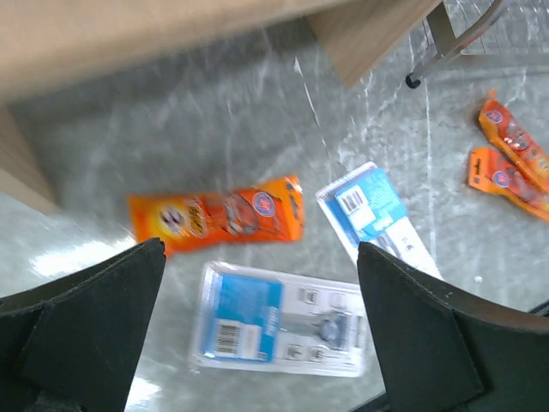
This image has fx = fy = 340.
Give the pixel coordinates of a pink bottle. pink bottle not found
Check whether the camera can see a blister pack. yep
